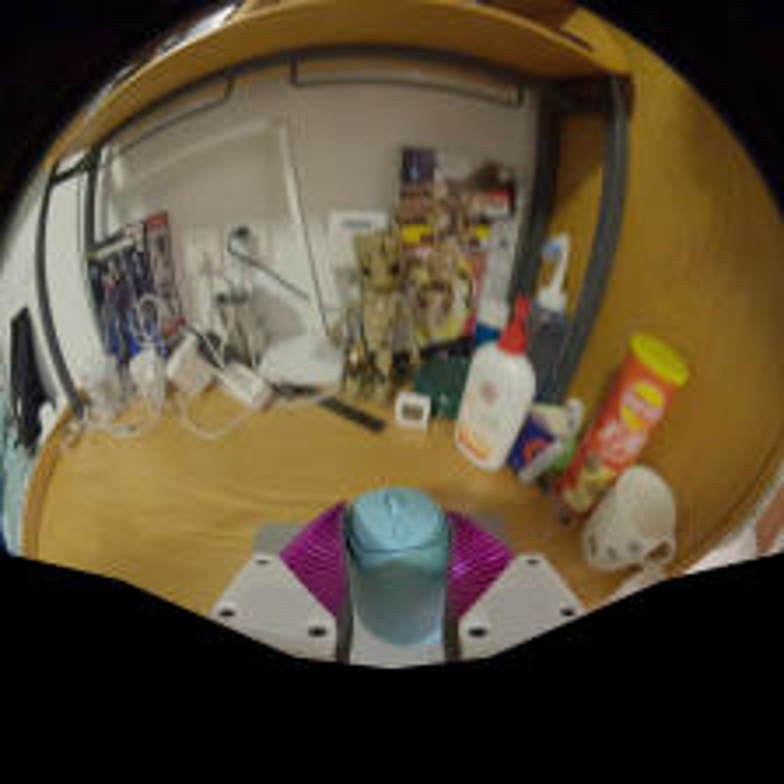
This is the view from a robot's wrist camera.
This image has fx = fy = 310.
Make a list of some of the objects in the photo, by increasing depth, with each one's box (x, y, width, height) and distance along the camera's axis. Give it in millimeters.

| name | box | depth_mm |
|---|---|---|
| red chip canister | [556, 332, 134, 182] | 183 |
| white bottle with red pump | [455, 298, 81, 174] | 285 |
| clear bottle | [528, 234, 42, 168] | 362 |
| colorful poster | [396, 147, 126, 203] | 376 |
| white power adapter | [164, 332, 50, 64] | 390 |
| white power adapter | [130, 346, 34, 64] | 403 |
| small white digital clock | [396, 392, 34, 38] | 405 |
| white power adapter | [217, 364, 56, 46] | 412 |
| wooden groot figurine | [346, 231, 70, 175] | 418 |
| white power adapter | [186, 248, 24, 28] | 420 |
| white desk lamp | [259, 119, 84, 266] | 491 |

